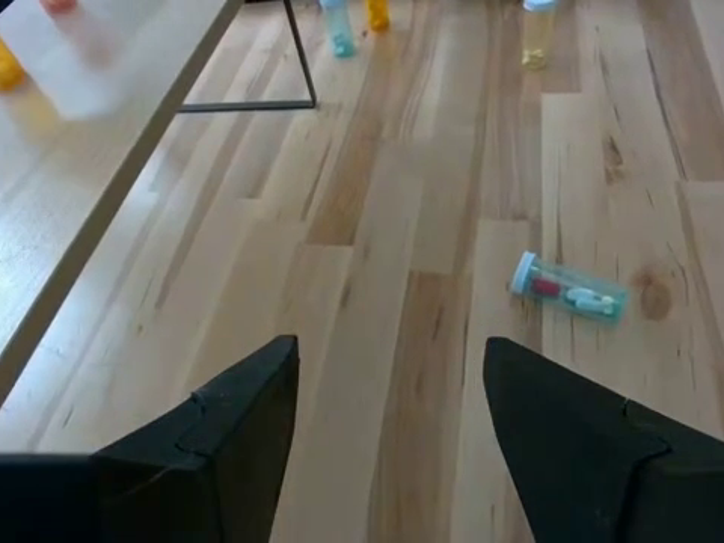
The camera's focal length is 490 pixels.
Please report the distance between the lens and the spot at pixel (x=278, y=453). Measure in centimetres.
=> 8.6
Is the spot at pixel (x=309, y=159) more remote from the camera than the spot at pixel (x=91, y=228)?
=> Yes.
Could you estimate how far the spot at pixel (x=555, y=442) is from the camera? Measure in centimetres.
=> 7.7
